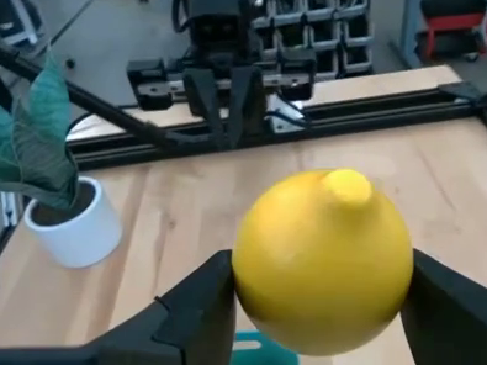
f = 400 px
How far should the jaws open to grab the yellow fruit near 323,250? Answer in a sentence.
The true width of the yellow fruit near 323,250 is 4.1cm.
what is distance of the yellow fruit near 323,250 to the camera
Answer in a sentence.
From the viewpoint of this photo, the yellow fruit near 323,250 is 8.1cm away.
